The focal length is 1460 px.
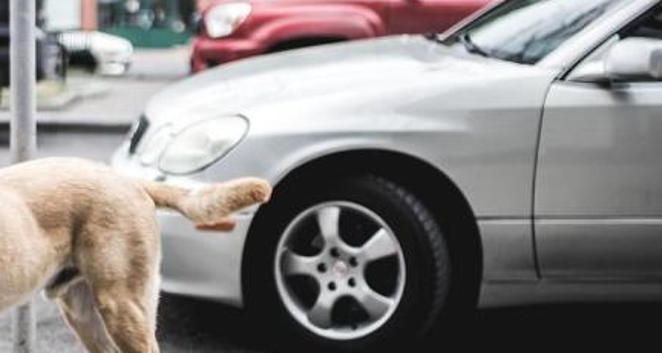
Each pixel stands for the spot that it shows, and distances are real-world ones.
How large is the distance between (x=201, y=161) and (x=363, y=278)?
812mm

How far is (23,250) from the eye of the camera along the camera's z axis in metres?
4.24

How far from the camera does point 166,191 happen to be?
4.56 meters

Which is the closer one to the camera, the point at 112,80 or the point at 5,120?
the point at 5,120

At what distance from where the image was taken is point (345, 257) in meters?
5.91

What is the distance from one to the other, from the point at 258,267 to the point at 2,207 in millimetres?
1812

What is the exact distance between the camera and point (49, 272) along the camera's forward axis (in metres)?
4.36

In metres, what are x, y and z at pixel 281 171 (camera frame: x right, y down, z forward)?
(-0.20, -0.02, 5.86)

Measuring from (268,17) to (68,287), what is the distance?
770cm

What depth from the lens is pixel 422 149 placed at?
588 centimetres

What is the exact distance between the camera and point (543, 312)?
7185 millimetres

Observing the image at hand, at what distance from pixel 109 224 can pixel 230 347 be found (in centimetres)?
200

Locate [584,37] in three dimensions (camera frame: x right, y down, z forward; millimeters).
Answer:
(1030, -564, 6041)

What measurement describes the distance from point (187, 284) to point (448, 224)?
1.09m

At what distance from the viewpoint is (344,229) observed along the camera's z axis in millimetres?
5960

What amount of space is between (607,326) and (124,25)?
42.7m

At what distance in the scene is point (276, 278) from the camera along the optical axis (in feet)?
19.4

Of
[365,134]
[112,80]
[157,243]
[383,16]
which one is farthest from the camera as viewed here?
[112,80]

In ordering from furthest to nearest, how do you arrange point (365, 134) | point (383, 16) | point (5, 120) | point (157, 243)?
point (5, 120) > point (383, 16) > point (365, 134) > point (157, 243)

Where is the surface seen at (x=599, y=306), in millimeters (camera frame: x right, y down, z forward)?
(1327, 642, 7308)

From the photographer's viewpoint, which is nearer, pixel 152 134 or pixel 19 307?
pixel 19 307

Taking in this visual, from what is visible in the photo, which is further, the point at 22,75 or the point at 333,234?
the point at 333,234

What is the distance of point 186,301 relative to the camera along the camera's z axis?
7095mm
